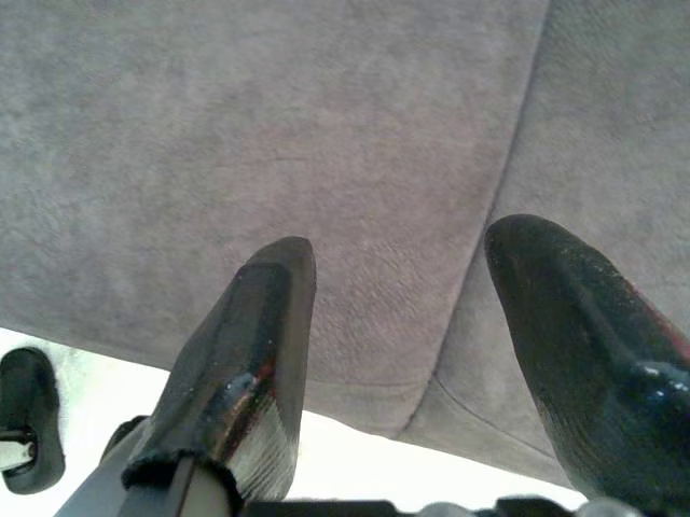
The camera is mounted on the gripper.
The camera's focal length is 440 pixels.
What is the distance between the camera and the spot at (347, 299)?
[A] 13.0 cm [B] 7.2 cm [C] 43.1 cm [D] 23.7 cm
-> [D]
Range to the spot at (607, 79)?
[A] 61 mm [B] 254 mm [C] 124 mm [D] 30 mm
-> [B]
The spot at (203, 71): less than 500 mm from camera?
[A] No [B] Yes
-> [B]
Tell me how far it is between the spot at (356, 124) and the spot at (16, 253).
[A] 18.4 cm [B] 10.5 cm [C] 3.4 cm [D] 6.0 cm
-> [A]
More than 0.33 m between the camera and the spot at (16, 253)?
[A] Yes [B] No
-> [B]
